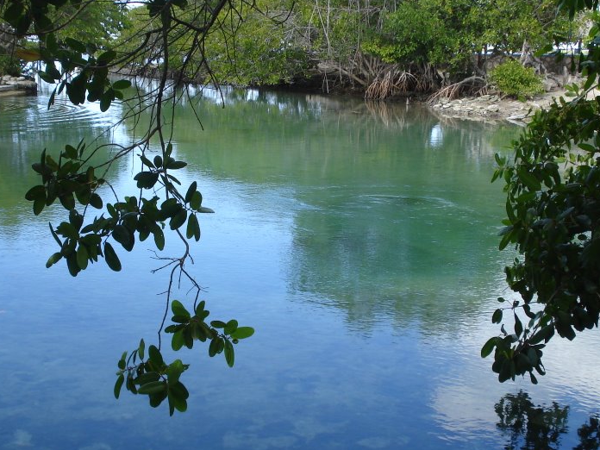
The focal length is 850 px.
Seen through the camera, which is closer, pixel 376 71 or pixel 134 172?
pixel 134 172

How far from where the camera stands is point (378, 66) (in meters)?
17.5

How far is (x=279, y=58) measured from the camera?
17.2 m

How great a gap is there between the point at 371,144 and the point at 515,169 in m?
7.38

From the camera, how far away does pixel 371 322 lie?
4.26 metres

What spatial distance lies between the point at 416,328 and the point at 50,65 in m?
2.62

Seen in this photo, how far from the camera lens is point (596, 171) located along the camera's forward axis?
263 cm

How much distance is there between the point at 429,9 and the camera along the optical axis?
1563cm

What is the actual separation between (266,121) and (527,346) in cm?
1034

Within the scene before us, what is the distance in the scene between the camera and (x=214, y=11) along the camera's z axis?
2210 mm

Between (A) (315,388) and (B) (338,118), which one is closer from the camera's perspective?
(A) (315,388)

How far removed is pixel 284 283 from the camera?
15.8 ft

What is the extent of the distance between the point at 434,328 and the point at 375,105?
1196 centimetres

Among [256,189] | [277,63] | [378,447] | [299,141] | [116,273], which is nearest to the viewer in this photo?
[378,447]

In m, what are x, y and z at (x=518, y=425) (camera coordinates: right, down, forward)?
(0.83, 0.77, 3.28)

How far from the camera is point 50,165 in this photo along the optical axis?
1995 millimetres

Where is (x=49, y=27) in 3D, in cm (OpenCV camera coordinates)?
(-64, -51, 217)

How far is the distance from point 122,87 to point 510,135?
994 cm

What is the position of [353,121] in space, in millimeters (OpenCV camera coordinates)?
(795, -1566, 12993)

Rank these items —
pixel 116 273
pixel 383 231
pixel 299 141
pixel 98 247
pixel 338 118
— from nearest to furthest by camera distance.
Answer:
pixel 98 247 < pixel 116 273 < pixel 383 231 < pixel 299 141 < pixel 338 118

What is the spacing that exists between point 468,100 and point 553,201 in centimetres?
1329

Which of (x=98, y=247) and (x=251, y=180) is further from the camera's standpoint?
(x=251, y=180)

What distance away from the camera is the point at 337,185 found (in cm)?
761
